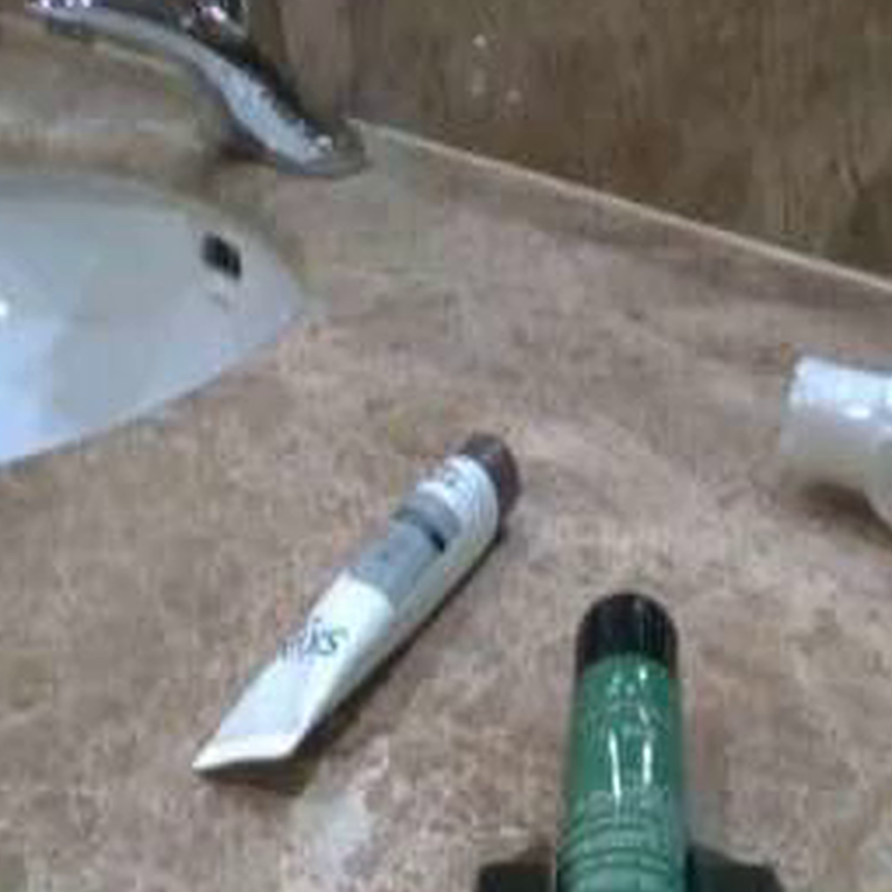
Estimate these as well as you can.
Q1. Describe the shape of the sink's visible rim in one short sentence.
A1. The visible part of the sink's rim is curved, like part of an oval.

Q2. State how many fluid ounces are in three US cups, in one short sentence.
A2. Three US cups equal 24 US fluid ounces.

Q3. At what distance from the camera does the small white tube located at (362,610) appear?
A3. Maybe 28.2 centimeters.

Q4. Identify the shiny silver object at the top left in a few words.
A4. A chrome sink faucet

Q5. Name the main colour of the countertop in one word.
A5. Brown

